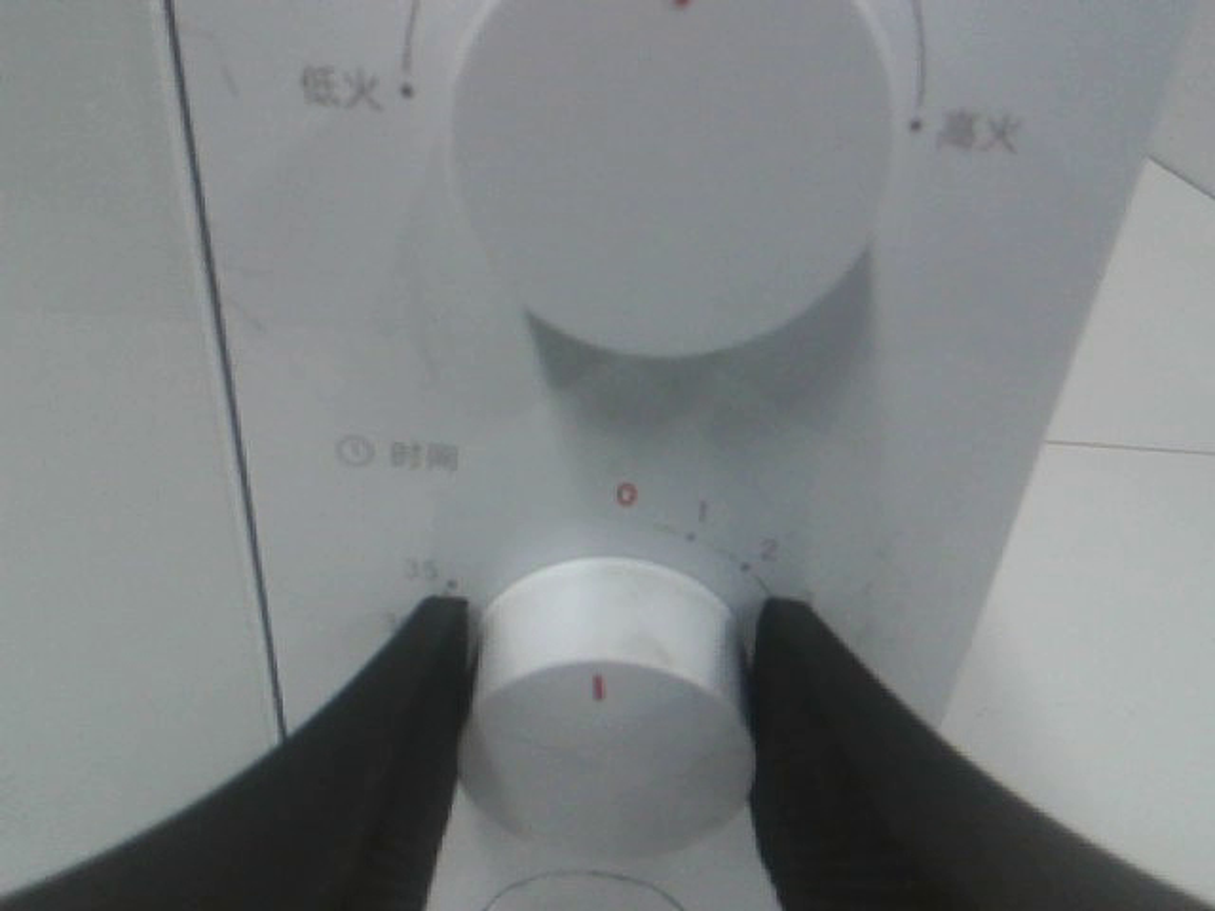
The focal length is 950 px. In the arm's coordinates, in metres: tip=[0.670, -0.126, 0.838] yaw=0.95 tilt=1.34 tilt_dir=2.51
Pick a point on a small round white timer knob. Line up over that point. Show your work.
Small round white timer knob: pixel (598, 712)
Going straight down, the gripper lands at: (648, 740)
Gap right in the picture ≈ -0.006 m
Gap up in the picture ≈ -0.003 m
Picture right, in the arm's axes = (cos(yaw), sin(yaw)) = (cos(0.95), sin(0.95)) = (0.582, 0.813)
Picture up, in the arm's axes = (-sin(yaw), cos(yaw)) = (-0.813, 0.582)
Move = gap right * picture right + gap up * picture up = -0.006 * (0.582, 0.813) + (-0.003) * (-0.813, 0.582) = (-0.001, -0.007) m
Goal = tip + move = (0.670, -0.126) + (-0.001, -0.007) = (0.669, -0.133) m
Distance to move = sqrt((-0.001)^2 + (-0.007)^2) = 0.007 m
Lined up before the move (within 0.02 m)? 0.007 < 0.02, so yes
